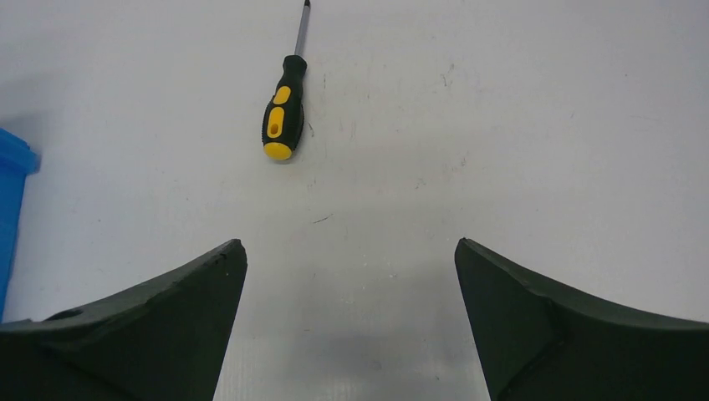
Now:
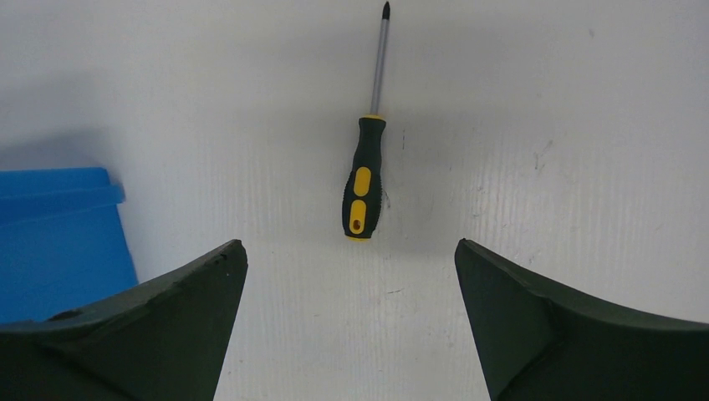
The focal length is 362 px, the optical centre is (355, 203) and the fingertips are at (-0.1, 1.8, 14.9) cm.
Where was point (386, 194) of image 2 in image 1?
[309, 124]
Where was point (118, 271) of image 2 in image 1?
[1, 244]
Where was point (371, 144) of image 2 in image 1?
[293, 73]
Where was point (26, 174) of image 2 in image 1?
out of view
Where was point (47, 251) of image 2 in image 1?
out of view
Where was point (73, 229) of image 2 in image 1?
out of view
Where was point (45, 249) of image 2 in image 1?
out of view
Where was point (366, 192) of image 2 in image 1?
[285, 101]
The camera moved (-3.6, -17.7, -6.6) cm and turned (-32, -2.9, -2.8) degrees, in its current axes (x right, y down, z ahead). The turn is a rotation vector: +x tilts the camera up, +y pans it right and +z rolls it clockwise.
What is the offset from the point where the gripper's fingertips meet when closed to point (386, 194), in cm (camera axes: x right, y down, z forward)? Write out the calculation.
Same point in image 1: (309, 124)
Lens distortion: small
Corrected for the turn = (309, 124) rotated by (32, 2.9, 2.8) degrees = (326, -152)
Parallax in y = -152 - 194 = -346 px
Pixels from centre = -152 - 203 = -355 px
Depth = (focal length * move down - pixels from centre * move ahead) / parallax = (362 * (-17.7) - (-355) * (-6.6)) / (-346) = (-6407.4 - 2343) / (-346) = -8750.4 / (-346) = 25.3 cm
Right of the camera = (x - centre x) * depth / focal length = (386 - 355) * 25.3 / 362 = 2.2 cm
Down from the camera = (y - centre y) * depth / focal length = (194 - 203) * 25.3 / 362 = -0.6 cm
From the fingertips = (right, down, depth) - fingertips = (2.2, -0.6, 25.3) - (-0.1, 1.8, 14.9) = (2.3, -2.4, 10.4) cm
Between the fingers? no
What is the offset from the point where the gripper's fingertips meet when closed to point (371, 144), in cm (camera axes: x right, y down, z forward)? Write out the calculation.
Same point in image 1: (293, 73)
Lens distortion: small
Corrected for the turn = (293, 73) rotated by (32, 2.9, 2.8) degrees = (301, -258)
Parallax in y = -258 - 144 = -402 px
Pixels from centre = -258 - 203 = -461 px
Depth = (focal length * move down - pixels from centre * move ahead) / parallax = (362 * (-17.7) - (-461) * (-6.6)) / (-402) = (-6407.4 - 3042.6) / (-402) = -9450 / (-402) = 23.5 cm
Right of the camera = (x - centre x) * depth / focal length = (371 - 355) * 23.5 / 362 = 1.0 cm
Down from the camera = (y - centre y) * depth / focal length = (144 - 203) * 23.5 / 362 = -3.8 cm
From the fingertips = (right, down, depth) - fingertips = (1.0, -3.8, 23.5) - (-0.1, 1.8, 14.9) = (1.1, -5.6, 8.6) cm
Between the fingers? no
